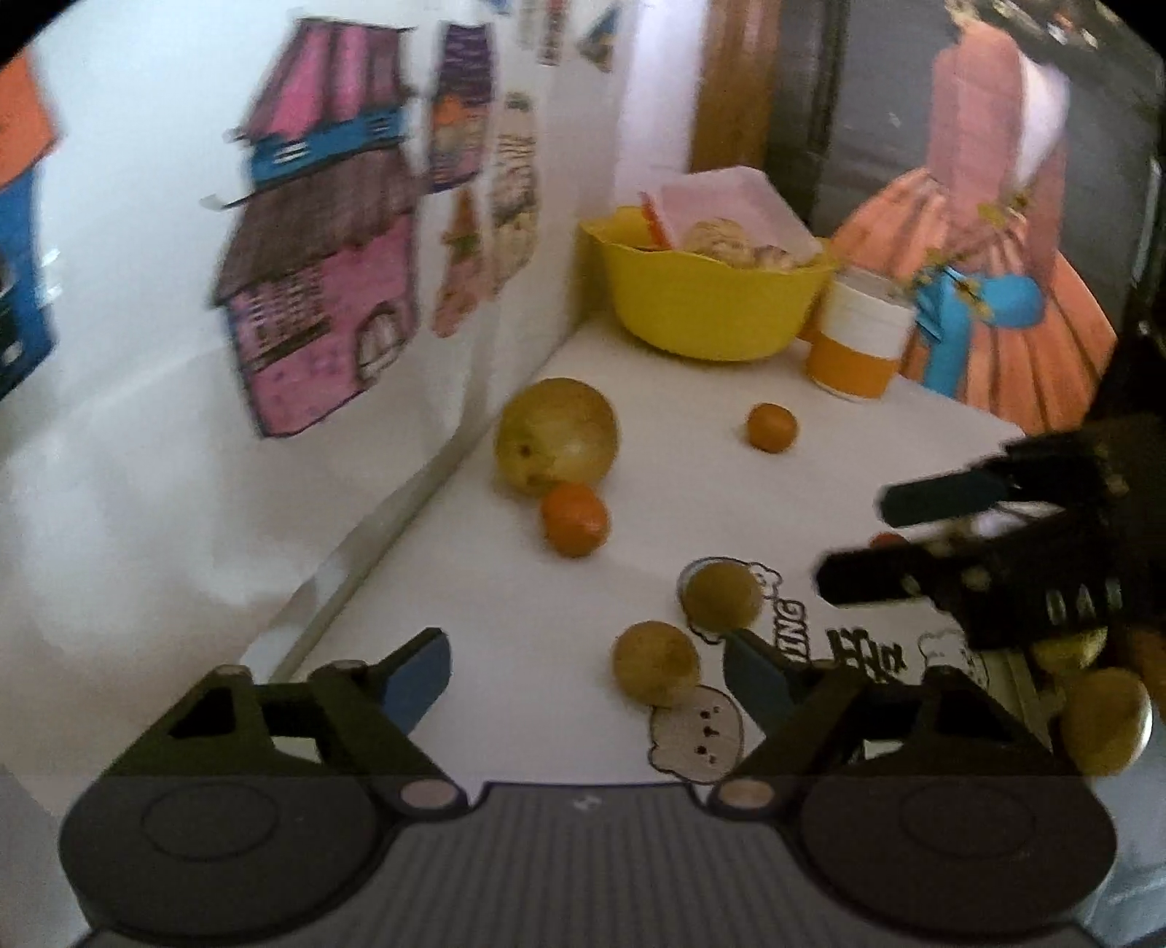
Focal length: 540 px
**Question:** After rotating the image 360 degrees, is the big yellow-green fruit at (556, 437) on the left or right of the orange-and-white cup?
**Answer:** left

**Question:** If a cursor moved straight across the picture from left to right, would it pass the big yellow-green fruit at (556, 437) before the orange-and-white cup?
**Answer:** yes

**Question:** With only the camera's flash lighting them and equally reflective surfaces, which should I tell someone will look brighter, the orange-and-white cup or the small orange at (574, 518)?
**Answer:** the small orange

